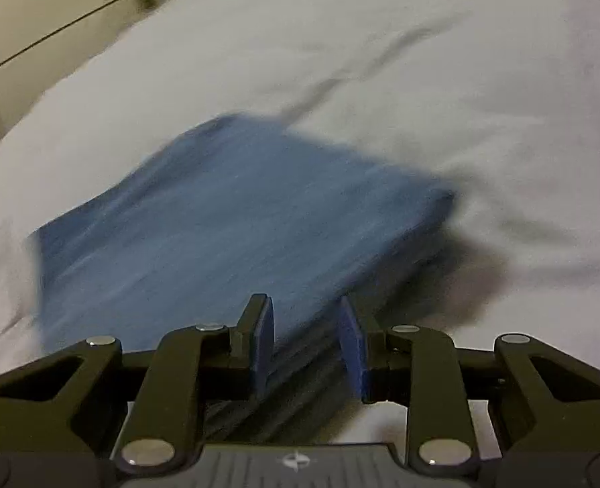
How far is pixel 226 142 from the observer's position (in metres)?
0.351

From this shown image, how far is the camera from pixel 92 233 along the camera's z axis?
34.8 centimetres

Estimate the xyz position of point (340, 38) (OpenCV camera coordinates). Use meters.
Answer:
(0.049, -0.240, 0.556)

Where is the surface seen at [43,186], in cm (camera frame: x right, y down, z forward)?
(-30.3, -6.3, 53.9)

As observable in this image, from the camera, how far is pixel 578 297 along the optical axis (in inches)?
8.05

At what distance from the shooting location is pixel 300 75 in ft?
1.733

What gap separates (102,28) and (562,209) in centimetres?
273.4

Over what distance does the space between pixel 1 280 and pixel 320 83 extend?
0.405 m

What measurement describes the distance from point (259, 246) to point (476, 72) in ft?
0.781

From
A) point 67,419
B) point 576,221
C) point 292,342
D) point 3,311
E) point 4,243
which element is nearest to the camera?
point 67,419

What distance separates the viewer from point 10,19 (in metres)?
2.081

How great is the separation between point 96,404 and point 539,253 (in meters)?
0.218

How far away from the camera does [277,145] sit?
320 millimetres

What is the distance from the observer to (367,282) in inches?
7.92

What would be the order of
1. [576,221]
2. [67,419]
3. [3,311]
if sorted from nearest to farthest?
[67,419] < [576,221] < [3,311]

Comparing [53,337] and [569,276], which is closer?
[569,276]

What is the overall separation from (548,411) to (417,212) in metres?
0.153

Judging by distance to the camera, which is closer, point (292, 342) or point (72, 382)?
point (72, 382)

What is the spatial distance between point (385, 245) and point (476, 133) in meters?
0.153

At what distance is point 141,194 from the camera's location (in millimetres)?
353

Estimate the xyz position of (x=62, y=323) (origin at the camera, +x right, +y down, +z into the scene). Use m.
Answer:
(-0.139, 0.049, 0.271)

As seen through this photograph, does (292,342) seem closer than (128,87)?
Yes

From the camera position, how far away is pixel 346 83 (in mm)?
474
